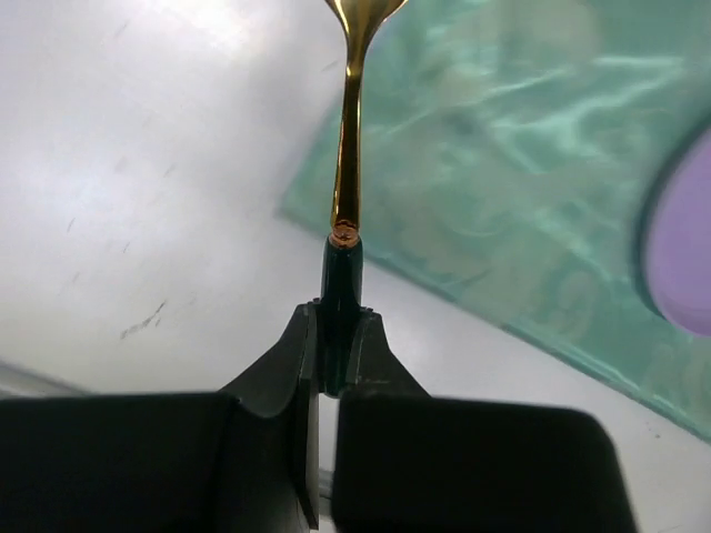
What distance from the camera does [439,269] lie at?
0.293 m

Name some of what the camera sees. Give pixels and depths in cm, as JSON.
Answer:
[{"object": "green patterned placemat", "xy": [533, 156], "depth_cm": 27.7}, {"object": "utensil", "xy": [350, 167], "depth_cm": 12.3}, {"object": "white dinner table", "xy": [146, 167], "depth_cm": 24.5}]

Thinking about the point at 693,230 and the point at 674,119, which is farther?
the point at 693,230

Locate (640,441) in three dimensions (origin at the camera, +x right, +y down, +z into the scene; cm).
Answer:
(27.7, 16.6, 42.0)

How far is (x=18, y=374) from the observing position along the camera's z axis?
0.286 metres

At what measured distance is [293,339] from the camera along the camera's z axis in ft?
0.367

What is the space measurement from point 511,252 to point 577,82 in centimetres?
11.2

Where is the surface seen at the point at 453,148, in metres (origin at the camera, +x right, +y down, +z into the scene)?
(0.060, -0.075, 0.266)

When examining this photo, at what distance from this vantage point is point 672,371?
374mm

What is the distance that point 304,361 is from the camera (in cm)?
9.7

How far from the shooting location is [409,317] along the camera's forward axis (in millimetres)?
315

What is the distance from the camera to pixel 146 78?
0.745ft

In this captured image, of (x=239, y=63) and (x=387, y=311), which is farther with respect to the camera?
(x=387, y=311)

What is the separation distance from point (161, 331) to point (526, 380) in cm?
28.3

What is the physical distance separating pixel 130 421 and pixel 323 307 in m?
0.098

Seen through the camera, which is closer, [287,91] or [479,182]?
[287,91]

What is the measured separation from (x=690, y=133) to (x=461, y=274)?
0.177 meters

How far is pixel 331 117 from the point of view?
24.6 cm
